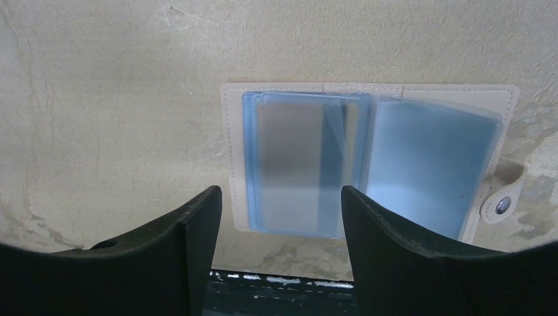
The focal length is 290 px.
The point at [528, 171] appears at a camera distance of 16.6 cm.
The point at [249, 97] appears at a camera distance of 16.7 cm.
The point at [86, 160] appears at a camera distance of 19.8 cm.
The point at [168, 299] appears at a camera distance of 8.1 cm.
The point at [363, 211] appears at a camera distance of 10.9 cm.
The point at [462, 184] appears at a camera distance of 16.4 cm.
